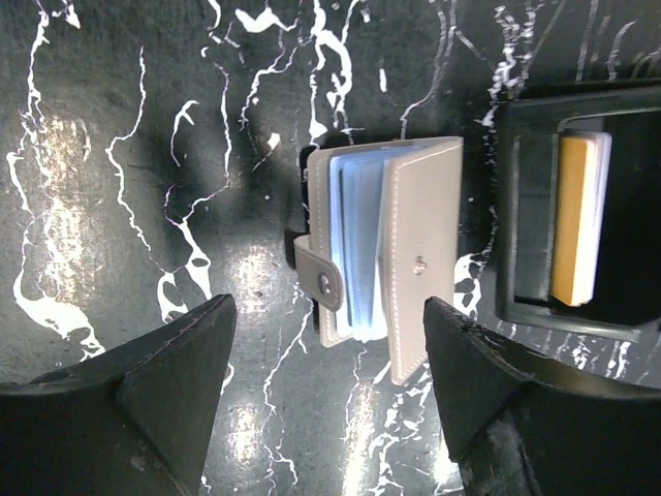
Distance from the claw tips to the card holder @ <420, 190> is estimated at 6.4 cm.
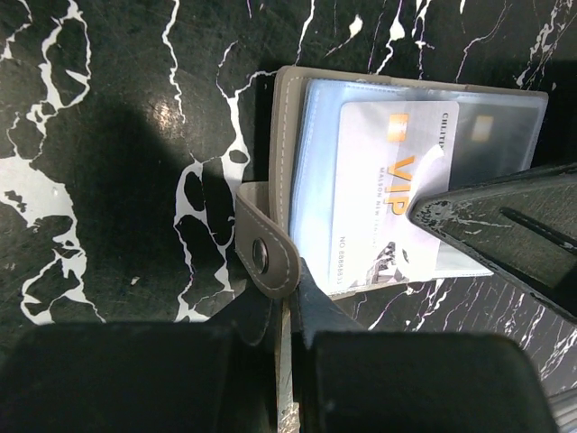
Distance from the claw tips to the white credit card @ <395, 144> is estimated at 6.9 cm.
